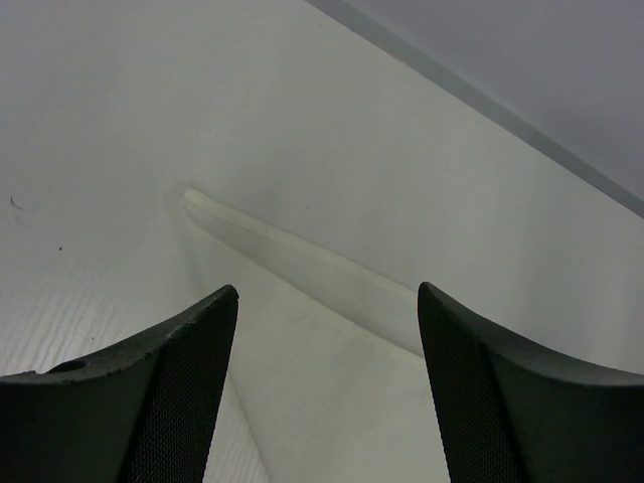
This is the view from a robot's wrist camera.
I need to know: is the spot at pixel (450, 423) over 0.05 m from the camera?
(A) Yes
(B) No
(A)
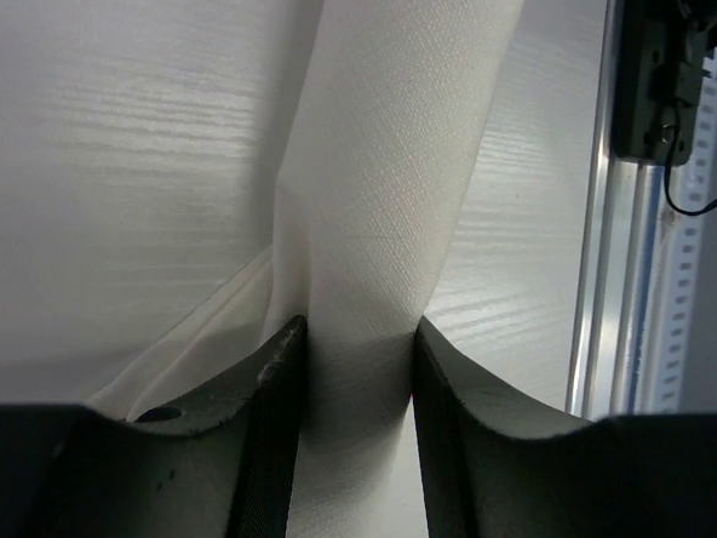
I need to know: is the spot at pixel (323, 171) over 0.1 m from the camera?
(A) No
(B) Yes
(B)
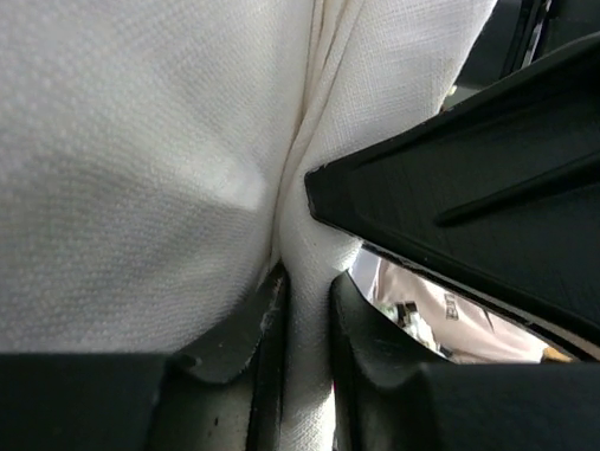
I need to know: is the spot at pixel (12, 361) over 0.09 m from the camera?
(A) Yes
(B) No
(B)
